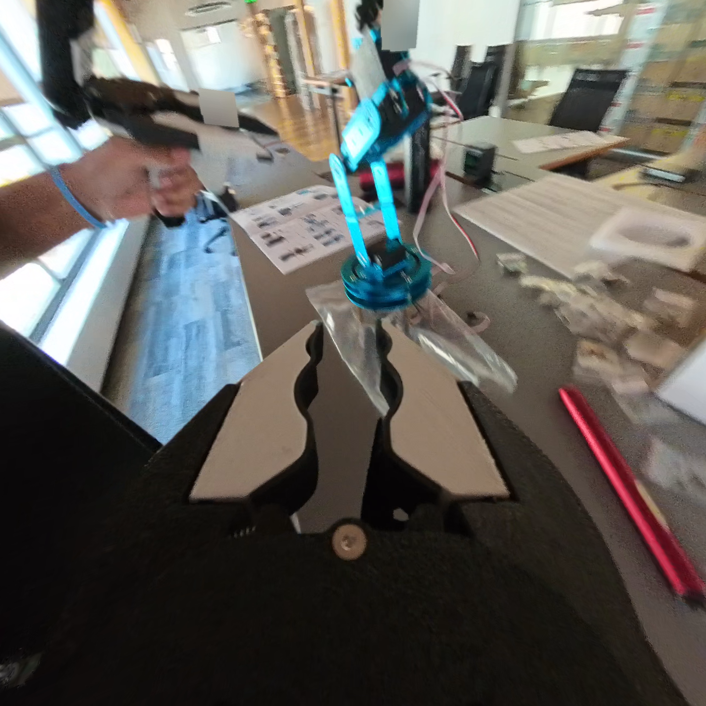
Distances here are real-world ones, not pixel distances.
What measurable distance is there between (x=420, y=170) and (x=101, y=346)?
2462 millimetres

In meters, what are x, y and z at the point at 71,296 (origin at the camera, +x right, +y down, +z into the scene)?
(-2.192, -0.440, 2.310)

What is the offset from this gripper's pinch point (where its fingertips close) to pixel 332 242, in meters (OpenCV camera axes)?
(-0.042, -0.219, 0.474)

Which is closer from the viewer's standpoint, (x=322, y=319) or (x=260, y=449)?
(x=260, y=449)

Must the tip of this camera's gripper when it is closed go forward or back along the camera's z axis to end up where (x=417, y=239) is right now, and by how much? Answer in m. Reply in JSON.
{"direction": "forward", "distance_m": 0.429}

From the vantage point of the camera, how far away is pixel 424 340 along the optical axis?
15.50 inches

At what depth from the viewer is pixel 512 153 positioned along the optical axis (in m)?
1.748

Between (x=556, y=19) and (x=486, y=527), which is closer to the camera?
(x=486, y=527)

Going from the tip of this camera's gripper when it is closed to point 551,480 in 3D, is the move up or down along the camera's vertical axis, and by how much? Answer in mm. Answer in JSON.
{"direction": "down", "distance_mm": 43}

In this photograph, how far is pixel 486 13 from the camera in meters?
4.222

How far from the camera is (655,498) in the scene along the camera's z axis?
239mm

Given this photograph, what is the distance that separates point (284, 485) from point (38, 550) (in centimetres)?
30.8

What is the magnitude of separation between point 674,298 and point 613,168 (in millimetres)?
4176

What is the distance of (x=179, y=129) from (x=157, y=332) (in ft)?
8.333

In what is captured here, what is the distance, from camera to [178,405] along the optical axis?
70.94 inches

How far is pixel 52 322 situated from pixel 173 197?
8.549ft

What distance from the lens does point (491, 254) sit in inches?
20.05

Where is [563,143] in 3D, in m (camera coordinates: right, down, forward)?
(1.232, -1.224, 1.731)

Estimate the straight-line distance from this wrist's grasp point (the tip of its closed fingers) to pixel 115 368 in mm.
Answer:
2624

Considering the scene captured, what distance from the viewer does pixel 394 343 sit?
0.113 metres

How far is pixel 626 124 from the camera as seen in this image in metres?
3.313

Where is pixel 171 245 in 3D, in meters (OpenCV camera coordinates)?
(-2.178, -1.292, 3.547)

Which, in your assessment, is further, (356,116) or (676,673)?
(356,116)

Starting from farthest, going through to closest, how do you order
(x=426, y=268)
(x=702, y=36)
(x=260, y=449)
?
1. (x=702, y=36)
2. (x=426, y=268)
3. (x=260, y=449)

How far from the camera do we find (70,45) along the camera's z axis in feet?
0.759

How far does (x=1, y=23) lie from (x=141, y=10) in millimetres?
3061

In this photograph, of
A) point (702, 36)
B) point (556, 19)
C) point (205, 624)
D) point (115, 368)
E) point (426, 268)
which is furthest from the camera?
point (556, 19)
